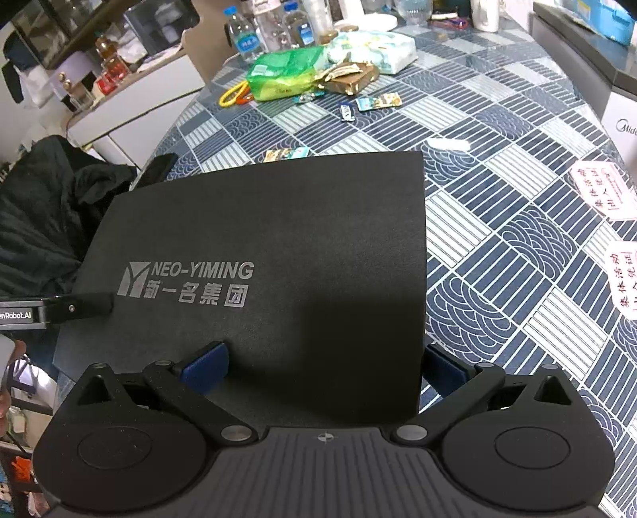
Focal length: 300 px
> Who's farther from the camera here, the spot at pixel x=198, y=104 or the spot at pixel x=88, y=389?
The spot at pixel x=198, y=104
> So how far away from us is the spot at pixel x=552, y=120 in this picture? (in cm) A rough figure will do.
30 centimeters
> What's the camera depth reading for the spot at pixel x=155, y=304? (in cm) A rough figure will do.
17 centimeters
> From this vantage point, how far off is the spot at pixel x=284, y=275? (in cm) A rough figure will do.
15 centimeters
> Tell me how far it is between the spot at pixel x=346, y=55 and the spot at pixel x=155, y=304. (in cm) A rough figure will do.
51 centimeters
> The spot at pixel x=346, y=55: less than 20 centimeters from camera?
No
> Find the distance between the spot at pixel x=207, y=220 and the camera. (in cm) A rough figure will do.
19 centimeters
